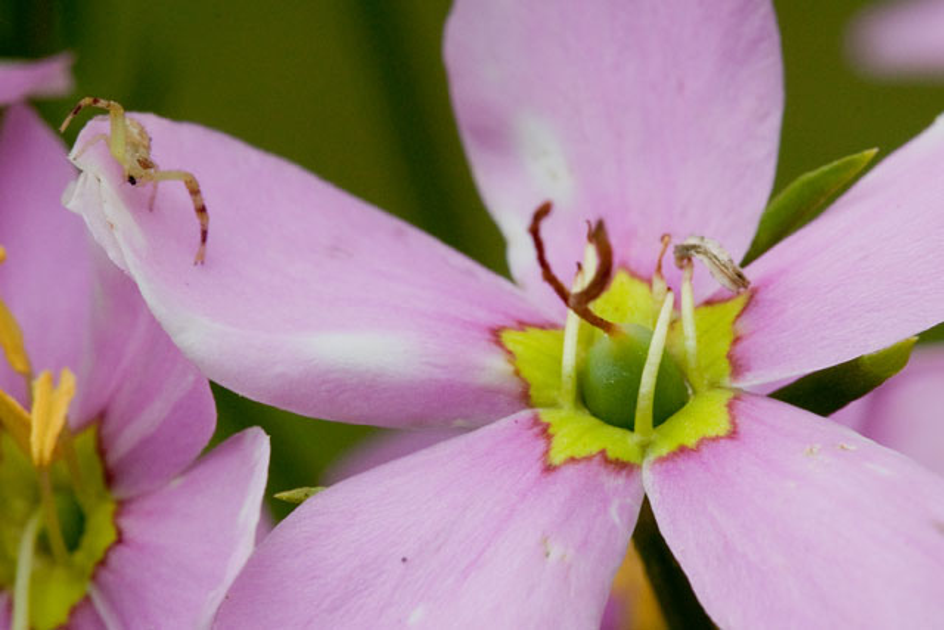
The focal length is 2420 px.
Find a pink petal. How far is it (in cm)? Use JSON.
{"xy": [307, 286], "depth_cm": 7.2}
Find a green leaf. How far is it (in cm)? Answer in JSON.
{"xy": [845, 379], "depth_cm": 6.9}
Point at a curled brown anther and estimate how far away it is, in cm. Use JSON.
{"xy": [598, 275], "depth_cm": 6.8}
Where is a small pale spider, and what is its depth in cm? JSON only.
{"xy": [139, 160], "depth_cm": 6.7}
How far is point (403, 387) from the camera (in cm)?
6.9
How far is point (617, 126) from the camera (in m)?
0.077
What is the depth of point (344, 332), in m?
0.070
